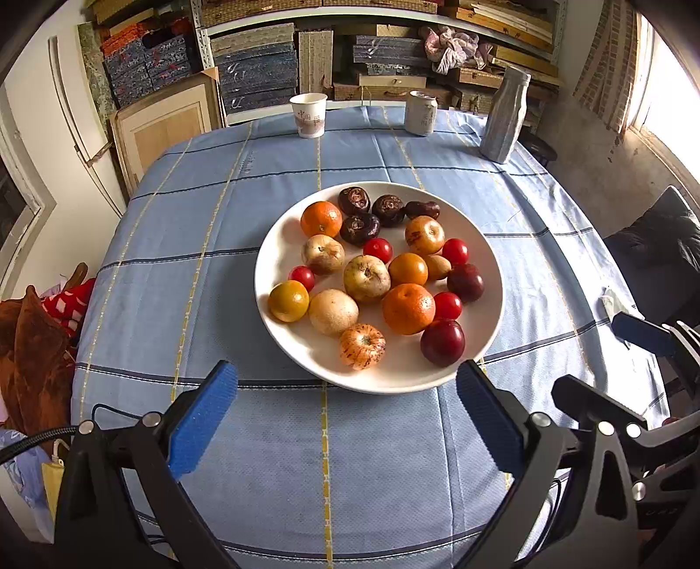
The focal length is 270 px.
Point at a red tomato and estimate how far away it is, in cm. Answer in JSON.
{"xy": [377, 247], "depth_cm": 27.2}
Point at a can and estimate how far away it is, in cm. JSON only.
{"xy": [421, 105], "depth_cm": 43.1}
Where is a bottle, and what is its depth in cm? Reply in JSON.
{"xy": [504, 123], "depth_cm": 38.4}
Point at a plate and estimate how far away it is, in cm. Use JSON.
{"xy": [402, 370], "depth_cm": 22.8}
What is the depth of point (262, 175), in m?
0.410
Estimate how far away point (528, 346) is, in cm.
24.8
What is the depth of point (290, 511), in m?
0.166
